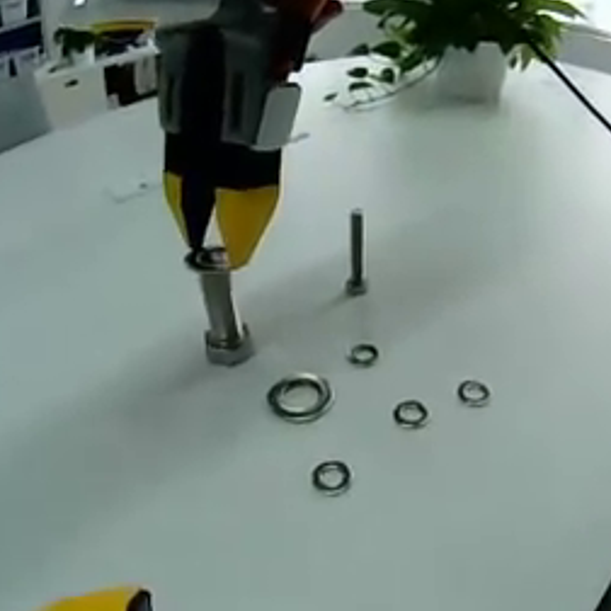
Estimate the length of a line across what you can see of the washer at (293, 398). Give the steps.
True size ≈ 3.5 cm
Edges: (267, 398), (330, 398)
Size in pixels = 330 - 267 = 63 px
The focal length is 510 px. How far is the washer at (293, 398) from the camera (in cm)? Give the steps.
Depth = focal length * true size / size in pixels = 510 * 3.5 / 63 = 28.3 cm
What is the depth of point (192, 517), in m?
0.220
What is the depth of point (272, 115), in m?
0.200
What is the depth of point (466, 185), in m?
0.543
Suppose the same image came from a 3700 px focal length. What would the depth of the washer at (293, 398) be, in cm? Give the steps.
Depth = focal length * true size / size in pixels = 3700 * 3.5 / 63 = 205.6 cm
